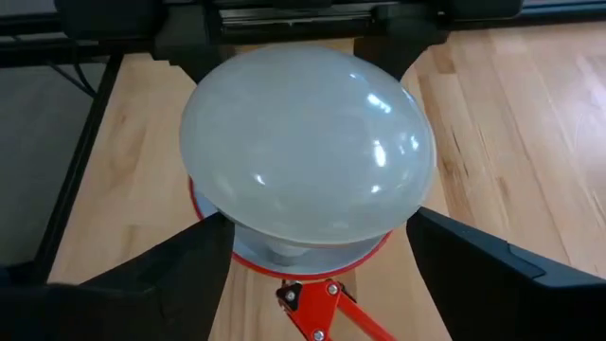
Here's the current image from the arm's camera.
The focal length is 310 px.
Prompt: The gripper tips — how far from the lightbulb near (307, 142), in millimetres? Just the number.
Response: 36

